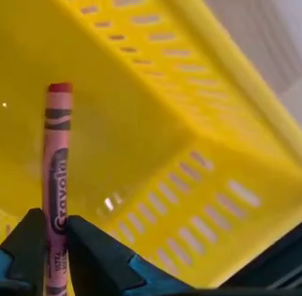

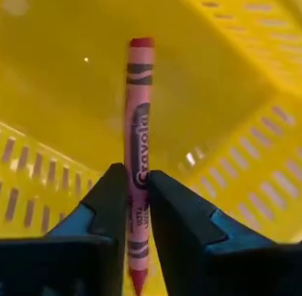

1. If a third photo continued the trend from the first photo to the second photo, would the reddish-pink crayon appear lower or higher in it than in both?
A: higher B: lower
A: higher
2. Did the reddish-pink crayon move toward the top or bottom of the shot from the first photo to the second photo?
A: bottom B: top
B: top
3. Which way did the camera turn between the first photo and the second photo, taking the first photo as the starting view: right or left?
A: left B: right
A: left
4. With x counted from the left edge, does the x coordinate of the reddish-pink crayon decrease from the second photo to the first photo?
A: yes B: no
A: yes
